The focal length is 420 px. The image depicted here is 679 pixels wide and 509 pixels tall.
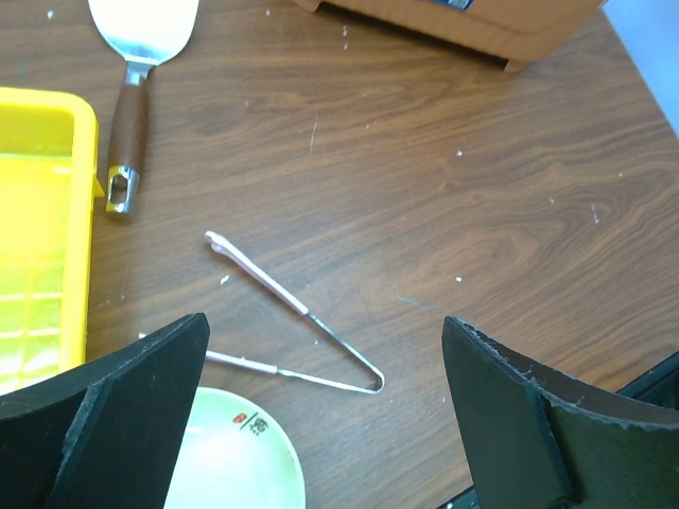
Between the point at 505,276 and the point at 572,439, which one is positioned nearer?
the point at 572,439

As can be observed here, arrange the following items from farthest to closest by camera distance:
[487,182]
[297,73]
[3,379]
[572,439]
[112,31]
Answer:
[487,182]
[297,73]
[112,31]
[3,379]
[572,439]

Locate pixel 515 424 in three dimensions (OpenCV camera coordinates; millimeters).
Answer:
(36, 36, 88)

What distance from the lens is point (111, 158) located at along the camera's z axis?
308 millimetres

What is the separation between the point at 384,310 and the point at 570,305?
209 millimetres

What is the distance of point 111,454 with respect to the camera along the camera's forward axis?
0.282 ft

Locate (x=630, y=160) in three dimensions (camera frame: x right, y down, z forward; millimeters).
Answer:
(366, -125, 527)

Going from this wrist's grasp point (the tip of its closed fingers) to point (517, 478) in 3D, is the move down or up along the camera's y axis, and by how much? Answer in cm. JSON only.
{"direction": "down", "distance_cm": 2.2}

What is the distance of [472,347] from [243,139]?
1.023 ft

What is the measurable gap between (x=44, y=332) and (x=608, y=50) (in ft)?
2.442

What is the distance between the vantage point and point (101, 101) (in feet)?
1.112

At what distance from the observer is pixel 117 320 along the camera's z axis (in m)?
0.295

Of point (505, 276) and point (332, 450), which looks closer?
point (332, 450)

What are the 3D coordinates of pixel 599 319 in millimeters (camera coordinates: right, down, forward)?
(268, 65, 432)

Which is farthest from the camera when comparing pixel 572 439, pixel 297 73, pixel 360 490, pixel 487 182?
pixel 487 182

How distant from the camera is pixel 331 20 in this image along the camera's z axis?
0.442m

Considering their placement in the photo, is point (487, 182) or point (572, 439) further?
point (487, 182)

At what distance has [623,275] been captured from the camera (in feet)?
1.514

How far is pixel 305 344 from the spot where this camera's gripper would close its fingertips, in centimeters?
18.9

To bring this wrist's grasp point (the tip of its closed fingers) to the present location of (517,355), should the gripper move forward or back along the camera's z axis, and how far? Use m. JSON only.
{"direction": "back", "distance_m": 0.043}

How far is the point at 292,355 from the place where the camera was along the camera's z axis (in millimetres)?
325

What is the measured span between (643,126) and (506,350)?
0.611 metres

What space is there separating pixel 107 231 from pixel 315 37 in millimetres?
283

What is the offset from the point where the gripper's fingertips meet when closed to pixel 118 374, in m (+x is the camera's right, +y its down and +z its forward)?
(-0.041, 0.001, -0.059)

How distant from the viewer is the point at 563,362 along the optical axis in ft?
1.318

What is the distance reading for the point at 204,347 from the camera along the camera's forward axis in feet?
0.472

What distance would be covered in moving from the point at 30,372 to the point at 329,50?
15.08 inches
